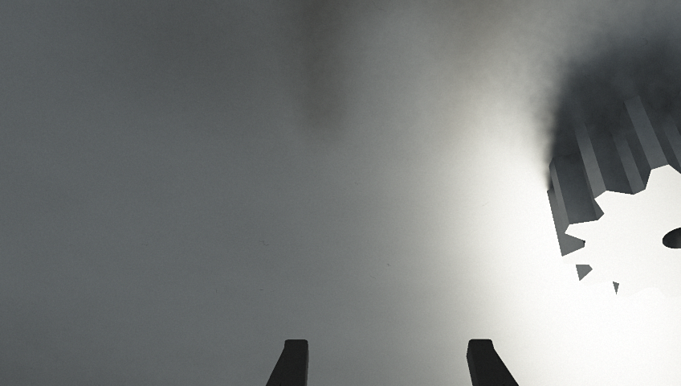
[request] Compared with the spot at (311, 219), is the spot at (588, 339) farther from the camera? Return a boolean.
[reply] true
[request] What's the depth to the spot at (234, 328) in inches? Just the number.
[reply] 9.2
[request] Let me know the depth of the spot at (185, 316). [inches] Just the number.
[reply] 9.0
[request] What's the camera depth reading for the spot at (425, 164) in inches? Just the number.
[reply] 6.2
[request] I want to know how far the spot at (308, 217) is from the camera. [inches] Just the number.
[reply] 7.0
